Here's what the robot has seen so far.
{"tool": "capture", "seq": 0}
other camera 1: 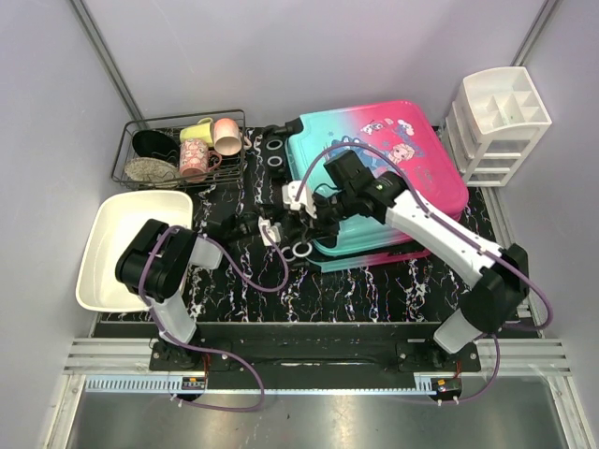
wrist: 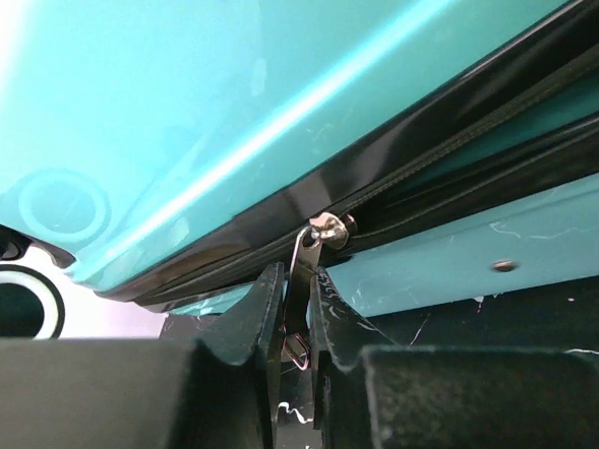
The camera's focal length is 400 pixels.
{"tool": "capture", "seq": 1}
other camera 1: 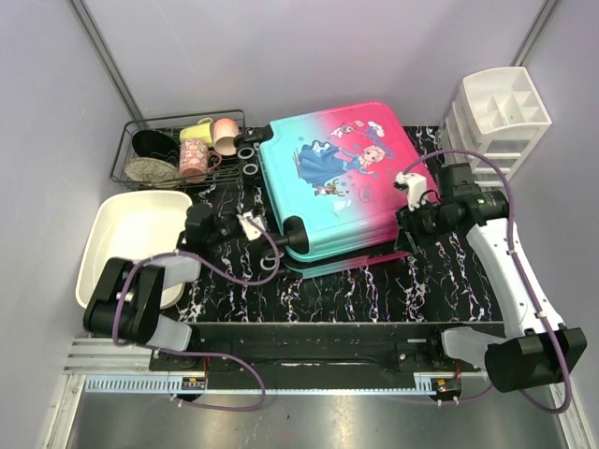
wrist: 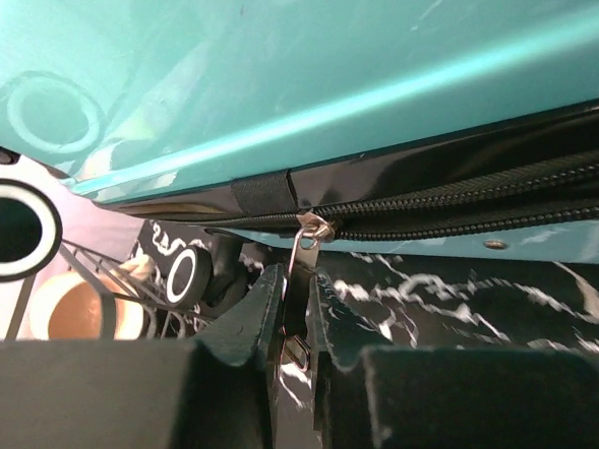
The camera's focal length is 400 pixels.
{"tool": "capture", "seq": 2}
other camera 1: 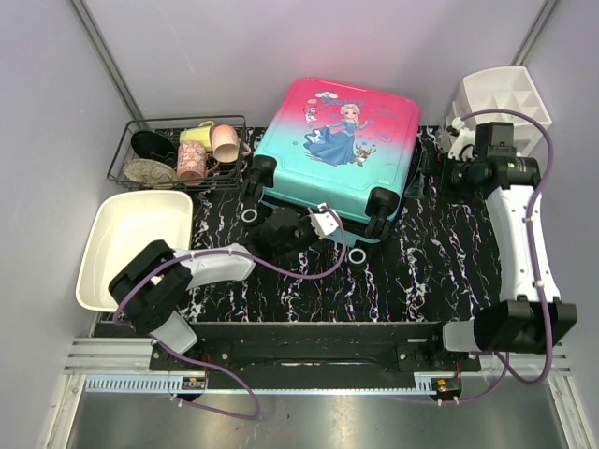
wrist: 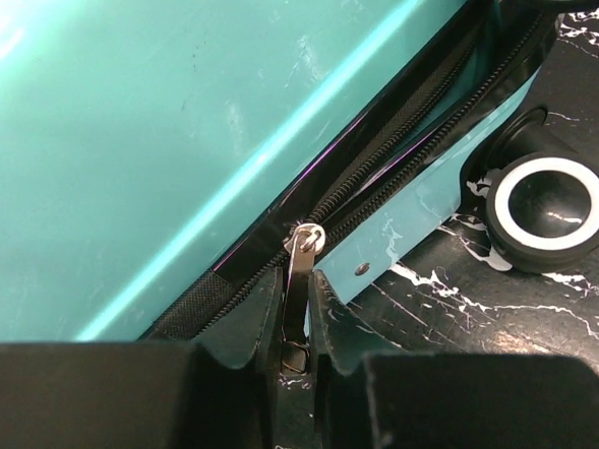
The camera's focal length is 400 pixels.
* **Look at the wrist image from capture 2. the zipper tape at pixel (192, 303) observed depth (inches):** 6.0
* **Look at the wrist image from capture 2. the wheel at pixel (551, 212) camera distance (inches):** 7.3
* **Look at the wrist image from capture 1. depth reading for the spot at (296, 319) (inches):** 4.9
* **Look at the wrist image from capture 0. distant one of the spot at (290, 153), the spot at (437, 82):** spot at (290, 153)
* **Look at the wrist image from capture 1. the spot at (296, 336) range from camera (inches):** 4.9
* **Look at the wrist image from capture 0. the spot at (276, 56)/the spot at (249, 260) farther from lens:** spot at (249, 260)
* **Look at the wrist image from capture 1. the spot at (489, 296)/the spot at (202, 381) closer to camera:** spot at (202, 381)
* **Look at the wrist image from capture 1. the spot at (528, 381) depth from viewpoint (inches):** 1.3
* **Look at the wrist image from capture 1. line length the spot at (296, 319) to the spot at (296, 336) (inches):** 0.2
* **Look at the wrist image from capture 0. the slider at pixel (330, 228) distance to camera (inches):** 5.1
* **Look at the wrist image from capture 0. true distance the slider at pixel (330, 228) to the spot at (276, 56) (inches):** 2.2
